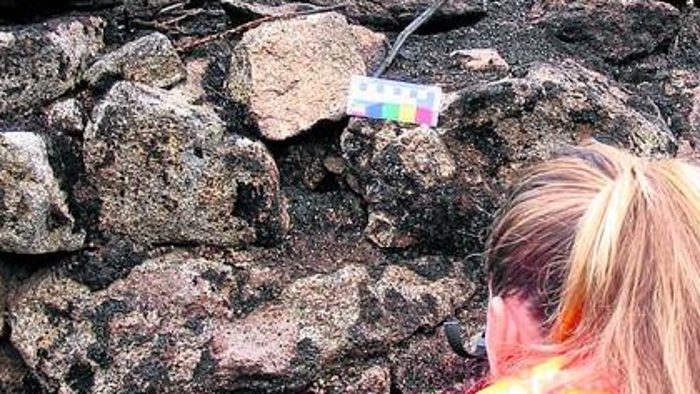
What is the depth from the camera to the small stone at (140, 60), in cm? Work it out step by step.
Edge pixels: (82, 74), (186, 74)
Real size across the line of sight ≈ 32.6 cm
Size in pixels = 186 - 82 = 104 px
Focal length ≈ 1170 px
Distance = focal length × real size / size in pixels = 1170 × 32.6 / 104 = 366.8 cm
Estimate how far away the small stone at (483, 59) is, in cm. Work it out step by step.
Edge pixels: (453, 59), (505, 60)
Real size across the line of sight ≈ 17.9 cm
Size in pixels = √((505 - 453)² + (60 - 59)²) = 52 px
Distance = focal length × real size / size in pixels = 1170 × 17.9 / 52 = 402.8 cm
